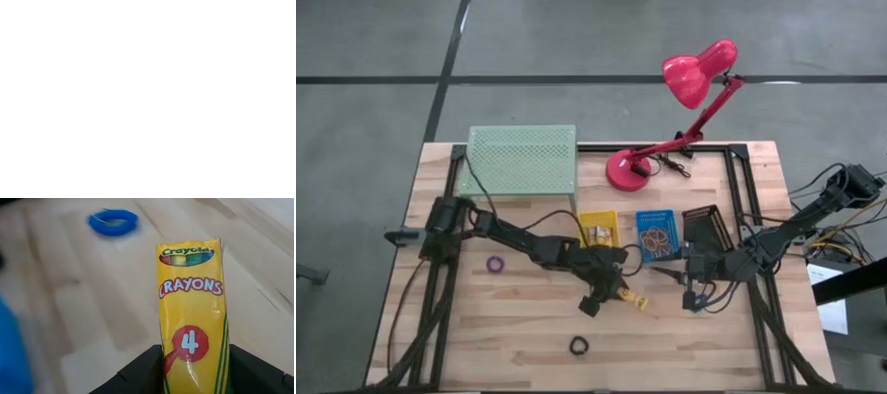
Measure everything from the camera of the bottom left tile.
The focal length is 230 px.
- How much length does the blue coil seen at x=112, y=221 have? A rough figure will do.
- 2 inches
